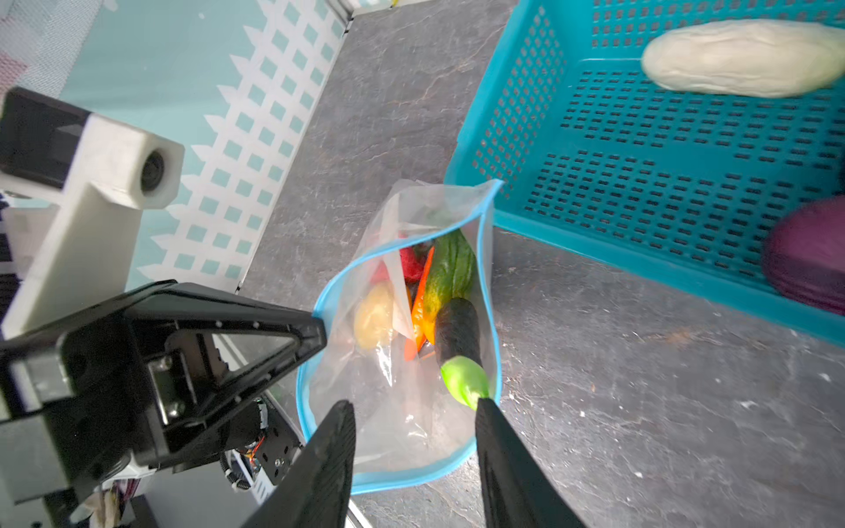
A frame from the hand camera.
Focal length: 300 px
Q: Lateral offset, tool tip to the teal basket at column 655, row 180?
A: 23.3 centimeters right
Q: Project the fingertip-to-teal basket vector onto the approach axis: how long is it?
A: 21.7 centimeters
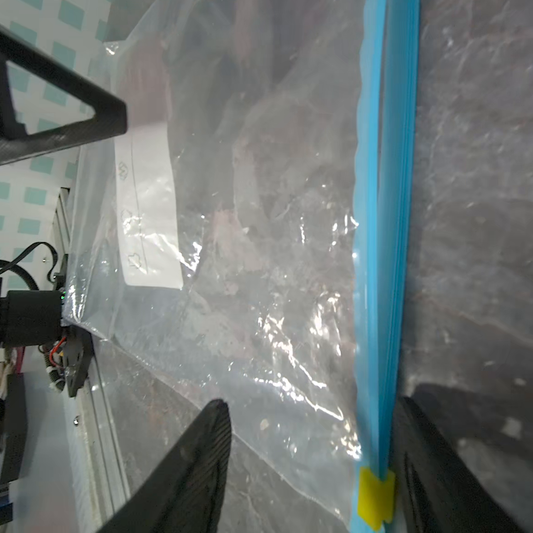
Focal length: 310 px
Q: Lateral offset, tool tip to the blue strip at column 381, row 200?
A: 2.5 centimeters right
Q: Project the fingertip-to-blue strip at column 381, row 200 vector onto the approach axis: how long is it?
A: 3.9 centimeters
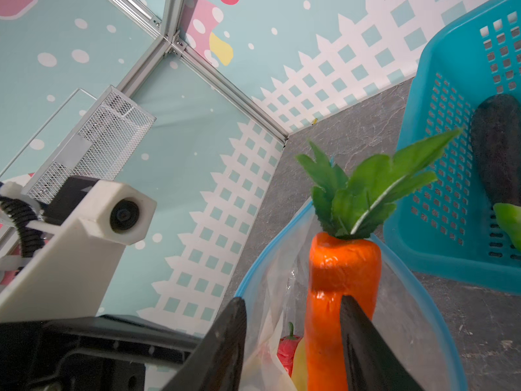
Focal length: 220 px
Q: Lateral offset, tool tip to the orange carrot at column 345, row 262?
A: 2.2 centimeters right
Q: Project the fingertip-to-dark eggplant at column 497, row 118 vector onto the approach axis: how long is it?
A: 16.6 centimeters
